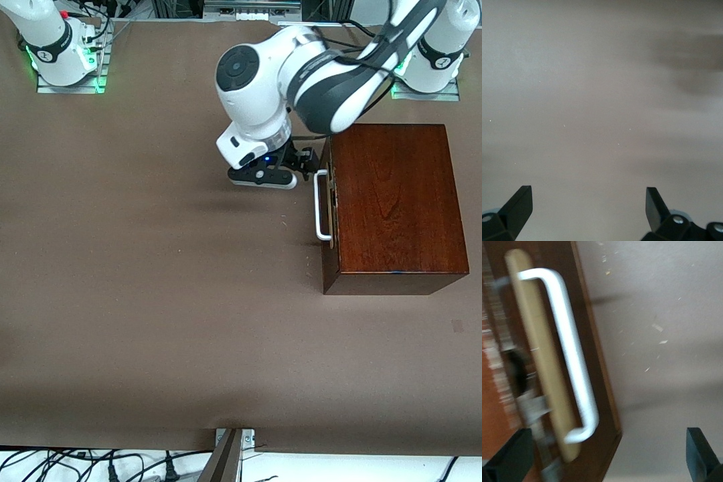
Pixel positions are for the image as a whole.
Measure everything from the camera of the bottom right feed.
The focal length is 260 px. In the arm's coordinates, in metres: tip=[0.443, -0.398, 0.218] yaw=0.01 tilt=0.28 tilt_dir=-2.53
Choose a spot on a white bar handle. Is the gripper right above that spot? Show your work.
White bar handle: pixel (570, 356)
Where the gripper would land: (655, 344)
Offset right in the image ≈ -0.055 m
Offset up in the image ≈ 0.031 m, ignoring height (the point only appears below the landing spot because of the viewpoint)
Image right, in the arm's axes = (cos(yaw), sin(yaw)) = (cos(0.01), sin(0.01)) = (1.000, 0.010)
Image up, in the arm's axes = (-sin(yaw), cos(yaw)) = (-0.010, 1.000)
Move = offset right × image right + offset up × image up = -0.055 × (1.000, 0.010) + 0.031 × (-0.010, 1.000) = (-0.055, 0.030) m
New position = tip + move = (0.443, -0.398) + (-0.055, 0.030) = (0.388, -0.368) m
Distance to move = √((-0.055)² + 0.030²) = 0.063 m
Lined up (within 0.02 m)? 0.063 ≥ 0.02, so no
